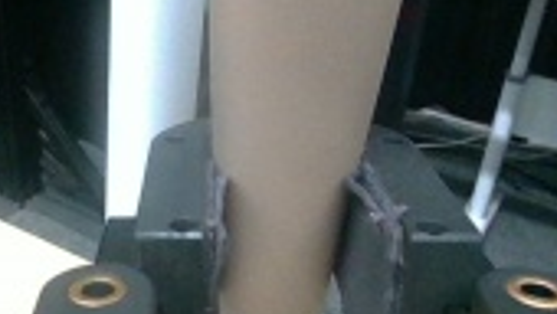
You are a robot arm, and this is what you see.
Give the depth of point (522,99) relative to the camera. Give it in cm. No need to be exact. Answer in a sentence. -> From the viewpoint of this photo, point (522,99) is 164 cm away.
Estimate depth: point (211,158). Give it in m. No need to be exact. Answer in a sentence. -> Measured from the camera, point (211,158) is 0.09 m away.
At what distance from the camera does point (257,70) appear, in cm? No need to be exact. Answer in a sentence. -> In camera coordinates, point (257,70) has a depth of 8 cm.
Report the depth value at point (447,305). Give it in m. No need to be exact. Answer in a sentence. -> Looking through the camera, point (447,305) is about 0.08 m away.
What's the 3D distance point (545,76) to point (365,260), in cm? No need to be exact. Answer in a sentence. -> Going straight from point (545,76) to point (365,260) covers 170 cm.
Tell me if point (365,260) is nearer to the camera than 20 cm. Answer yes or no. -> yes
